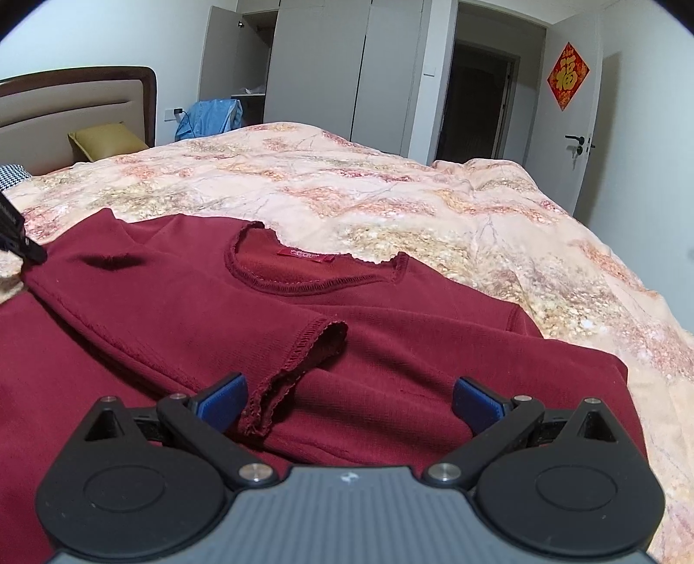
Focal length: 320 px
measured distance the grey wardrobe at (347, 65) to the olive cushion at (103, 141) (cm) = 195
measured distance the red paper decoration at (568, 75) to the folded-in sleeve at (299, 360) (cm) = 254
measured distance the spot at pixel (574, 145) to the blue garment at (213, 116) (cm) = 262
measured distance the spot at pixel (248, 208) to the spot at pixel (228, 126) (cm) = 226
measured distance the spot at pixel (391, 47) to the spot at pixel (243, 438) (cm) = 284
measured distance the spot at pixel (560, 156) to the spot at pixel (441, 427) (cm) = 232
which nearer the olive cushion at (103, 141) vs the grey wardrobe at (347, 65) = olive cushion
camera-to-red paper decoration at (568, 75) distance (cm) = 141
